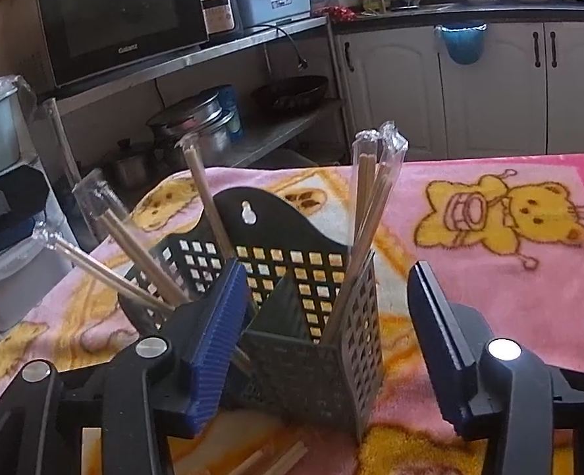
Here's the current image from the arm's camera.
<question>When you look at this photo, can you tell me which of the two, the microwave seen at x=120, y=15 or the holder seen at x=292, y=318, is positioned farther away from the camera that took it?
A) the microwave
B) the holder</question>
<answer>A</answer>
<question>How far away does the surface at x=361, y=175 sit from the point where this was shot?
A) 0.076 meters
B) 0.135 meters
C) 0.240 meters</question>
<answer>C</answer>
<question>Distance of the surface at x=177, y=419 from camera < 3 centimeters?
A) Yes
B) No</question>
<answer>B</answer>
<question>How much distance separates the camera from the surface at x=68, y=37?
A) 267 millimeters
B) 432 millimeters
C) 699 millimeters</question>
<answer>C</answer>
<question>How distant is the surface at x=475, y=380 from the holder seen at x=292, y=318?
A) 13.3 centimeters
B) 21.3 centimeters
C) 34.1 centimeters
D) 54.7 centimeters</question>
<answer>B</answer>
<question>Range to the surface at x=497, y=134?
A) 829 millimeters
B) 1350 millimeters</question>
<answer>B</answer>
